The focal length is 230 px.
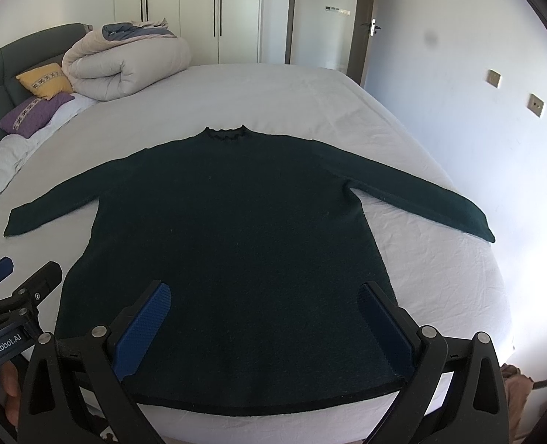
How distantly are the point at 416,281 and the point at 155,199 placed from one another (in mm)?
483

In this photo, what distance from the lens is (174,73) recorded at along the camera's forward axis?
1.109 meters

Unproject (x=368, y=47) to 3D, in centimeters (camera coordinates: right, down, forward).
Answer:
(88.5, -157.7, 147.6)

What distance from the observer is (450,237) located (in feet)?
1.279

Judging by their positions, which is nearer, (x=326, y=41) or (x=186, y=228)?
(x=186, y=228)

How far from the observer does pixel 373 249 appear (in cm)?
35.4

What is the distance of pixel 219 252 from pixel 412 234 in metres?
0.355

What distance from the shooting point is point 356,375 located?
0.729ft

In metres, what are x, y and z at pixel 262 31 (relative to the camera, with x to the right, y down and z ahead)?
(-0.091, -1.937, 1.715)

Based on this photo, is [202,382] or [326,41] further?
[326,41]

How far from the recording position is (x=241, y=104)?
0.717 metres

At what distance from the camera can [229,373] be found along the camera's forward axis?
217mm

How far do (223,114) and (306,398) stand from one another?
73.3 cm

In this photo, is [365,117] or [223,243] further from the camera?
[365,117]

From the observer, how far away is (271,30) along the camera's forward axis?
186.8cm

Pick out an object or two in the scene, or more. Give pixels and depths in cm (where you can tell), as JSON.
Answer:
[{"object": "purple cushion", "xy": [34, 113]}, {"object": "yellow cushion", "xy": [45, 80]}, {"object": "dark green sweater", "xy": [233, 246], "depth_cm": 32.7}, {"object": "hem", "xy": [270, 408], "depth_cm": 19.2}, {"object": "bed", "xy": [418, 275], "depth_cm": 32.8}, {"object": "small ruffled collar", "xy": [226, 133], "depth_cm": 54.6}]

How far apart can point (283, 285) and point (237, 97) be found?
29.22 inches

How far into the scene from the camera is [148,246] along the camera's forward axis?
30.9 centimetres
